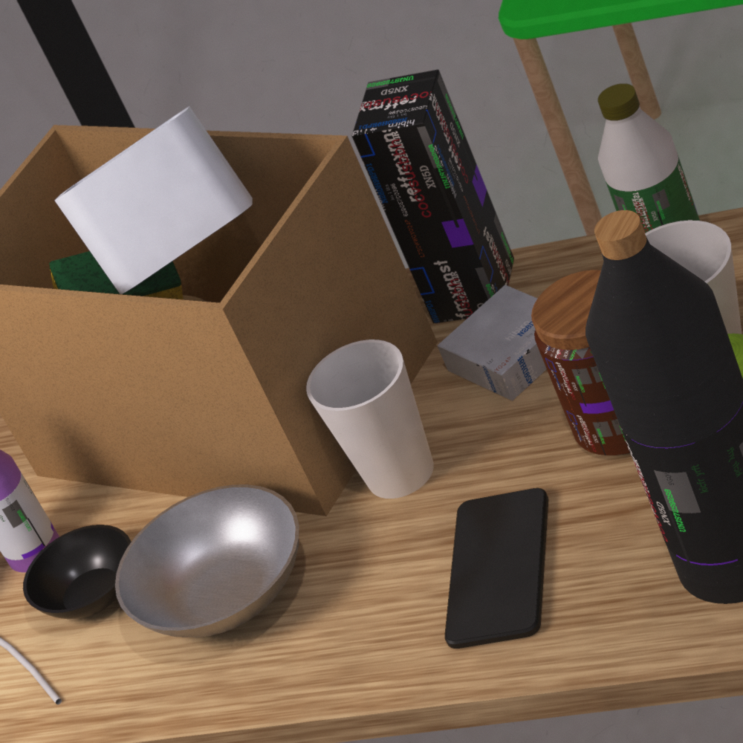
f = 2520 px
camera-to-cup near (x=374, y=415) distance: 189 centimeters
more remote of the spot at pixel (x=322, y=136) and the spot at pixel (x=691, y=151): The spot at pixel (x=691, y=151)
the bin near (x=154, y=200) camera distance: 192 centimeters
